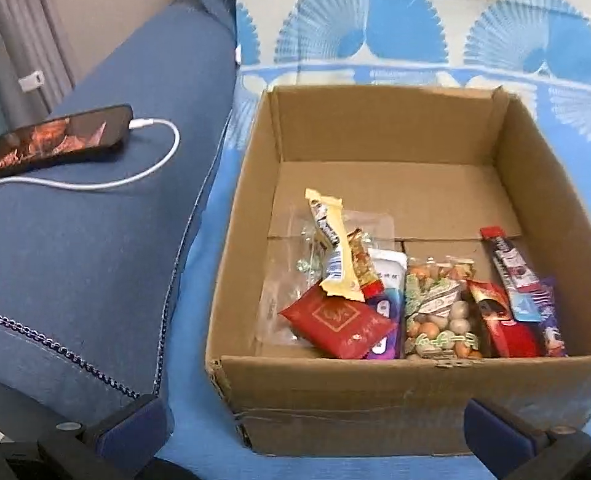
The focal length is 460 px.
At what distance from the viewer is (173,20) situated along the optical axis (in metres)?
0.66

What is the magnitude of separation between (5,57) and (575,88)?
1.02 meters

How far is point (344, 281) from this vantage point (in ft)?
1.23

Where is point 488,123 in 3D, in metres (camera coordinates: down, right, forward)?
(-0.141, 0.223, 0.491)

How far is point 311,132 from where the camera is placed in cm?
52.8

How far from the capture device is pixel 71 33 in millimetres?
936

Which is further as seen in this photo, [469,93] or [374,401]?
[469,93]

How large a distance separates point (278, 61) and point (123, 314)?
1.640 ft

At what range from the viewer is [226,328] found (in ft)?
0.98

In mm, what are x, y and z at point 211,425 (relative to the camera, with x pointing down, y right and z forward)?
(153, -71, 355)

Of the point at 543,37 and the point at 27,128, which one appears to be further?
the point at 543,37

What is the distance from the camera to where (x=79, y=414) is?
0.887ft

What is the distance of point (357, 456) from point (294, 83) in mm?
545

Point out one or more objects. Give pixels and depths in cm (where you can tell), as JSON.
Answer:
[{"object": "yellow bar", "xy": [331, 254], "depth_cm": 38.8}, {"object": "cardboard box", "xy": [565, 198], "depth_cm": 35.3}, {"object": "phone", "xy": [55, 140], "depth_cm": 38.7}, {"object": "white charging cable", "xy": [175, 145]}, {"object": "red stick pack", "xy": [510, 263], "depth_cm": 39.4}, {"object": "red packet", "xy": [341, 321], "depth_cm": 35.5}]

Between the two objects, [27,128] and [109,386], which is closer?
[109,386]

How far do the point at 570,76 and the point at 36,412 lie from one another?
2.777 ft

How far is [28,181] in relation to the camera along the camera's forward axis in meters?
0.35

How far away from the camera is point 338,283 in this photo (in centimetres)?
37.2
